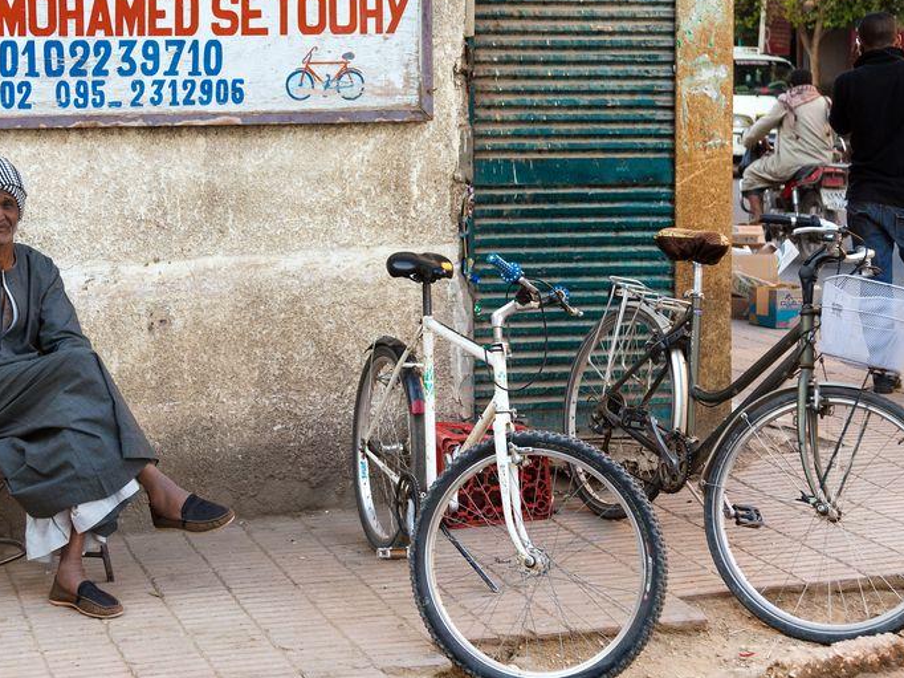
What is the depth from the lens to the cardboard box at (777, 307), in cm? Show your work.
Edge pixels: (748, 307), (801, 307)
True size parallel to the image plane ≈ 33.8 cm
Size in the image = 801 - 748 = 53 px
Focal length ≈ 1630 px
Depth = focal length * true size / size in the image = 1630 * 33.8 / 53 = 1039.5 cm
